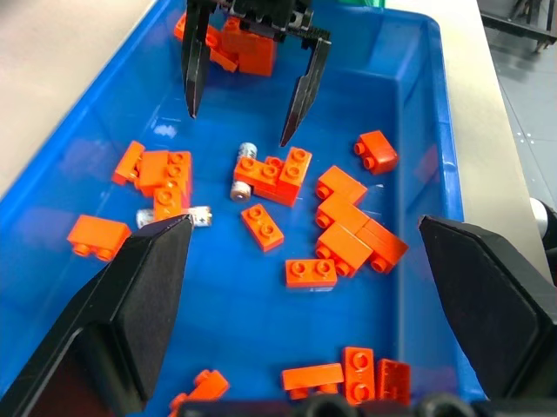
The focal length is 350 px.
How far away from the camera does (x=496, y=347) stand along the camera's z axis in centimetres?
6.8

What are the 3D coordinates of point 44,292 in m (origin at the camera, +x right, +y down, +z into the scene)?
(-0.130, 0.046, 0.189)

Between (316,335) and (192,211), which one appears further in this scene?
(192,211)

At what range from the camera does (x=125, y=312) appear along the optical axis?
61mm

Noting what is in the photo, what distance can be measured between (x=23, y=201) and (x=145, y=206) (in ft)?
0.234

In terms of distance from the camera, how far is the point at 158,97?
0.281 m

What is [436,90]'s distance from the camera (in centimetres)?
23.2

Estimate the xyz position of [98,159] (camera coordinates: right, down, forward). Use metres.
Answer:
(-0.116, -0.032, 0.220)

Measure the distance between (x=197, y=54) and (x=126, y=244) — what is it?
19.4cm

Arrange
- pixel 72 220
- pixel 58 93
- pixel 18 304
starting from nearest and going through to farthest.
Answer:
pixel 18 304, pixel 72 220, pixel 58 93

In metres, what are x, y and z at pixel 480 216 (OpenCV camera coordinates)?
(0.147, 0.005, 0.248)

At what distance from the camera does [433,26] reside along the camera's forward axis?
27.8cm

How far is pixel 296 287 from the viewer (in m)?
0.206

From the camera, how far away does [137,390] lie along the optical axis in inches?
2.66

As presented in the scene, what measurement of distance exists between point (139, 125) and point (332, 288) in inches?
7.27

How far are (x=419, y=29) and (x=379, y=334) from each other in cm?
25.1

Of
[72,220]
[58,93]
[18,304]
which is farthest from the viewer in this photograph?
[58,93]

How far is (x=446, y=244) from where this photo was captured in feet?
0.284

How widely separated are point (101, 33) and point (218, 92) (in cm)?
15.1

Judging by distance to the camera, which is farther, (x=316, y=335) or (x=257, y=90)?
(x=257, y=90)

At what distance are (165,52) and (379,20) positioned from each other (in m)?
0.180

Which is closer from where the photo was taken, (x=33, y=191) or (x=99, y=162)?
(x=33, y=191)

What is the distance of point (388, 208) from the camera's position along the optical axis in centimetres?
24.0
